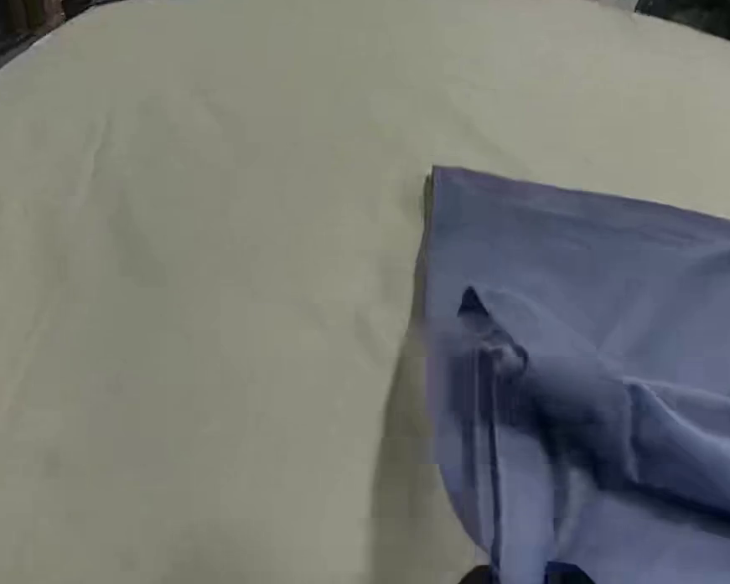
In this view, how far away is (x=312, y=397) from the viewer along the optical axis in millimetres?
212

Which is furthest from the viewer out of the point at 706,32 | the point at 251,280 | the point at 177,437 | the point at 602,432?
the point at 706,32

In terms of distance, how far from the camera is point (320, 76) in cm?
42.5

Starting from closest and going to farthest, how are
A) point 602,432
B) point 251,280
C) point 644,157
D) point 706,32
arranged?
point 602,432, point 251,280, point 644,157, point 706,32

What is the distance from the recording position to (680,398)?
15.5 centimetres

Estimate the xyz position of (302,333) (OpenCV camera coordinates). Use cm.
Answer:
(-3.1, 1.9, 23.5)

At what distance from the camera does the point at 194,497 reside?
186 millimetres

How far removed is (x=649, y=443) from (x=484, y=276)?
0.390 feet

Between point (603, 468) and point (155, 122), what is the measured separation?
0.421 meters

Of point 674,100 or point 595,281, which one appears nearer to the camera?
point 595,281

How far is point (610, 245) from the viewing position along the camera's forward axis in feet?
0.830

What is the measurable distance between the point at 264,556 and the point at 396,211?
20.1 centimetres

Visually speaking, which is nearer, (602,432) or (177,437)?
(602,432)

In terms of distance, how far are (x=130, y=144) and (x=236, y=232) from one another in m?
0.172

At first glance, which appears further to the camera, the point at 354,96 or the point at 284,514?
the point at 354,96

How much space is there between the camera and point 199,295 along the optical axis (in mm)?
256

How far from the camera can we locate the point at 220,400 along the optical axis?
8.44 inches

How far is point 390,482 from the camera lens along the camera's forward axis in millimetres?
183

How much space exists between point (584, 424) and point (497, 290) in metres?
0.083

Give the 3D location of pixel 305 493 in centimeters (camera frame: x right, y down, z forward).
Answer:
(-2.7, 7.9, 18.4)

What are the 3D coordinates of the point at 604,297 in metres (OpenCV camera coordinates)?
(0.115, 0.001, 0.211)

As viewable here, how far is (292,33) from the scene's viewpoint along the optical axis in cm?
51.7

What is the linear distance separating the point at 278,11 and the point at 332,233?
479 millimetres
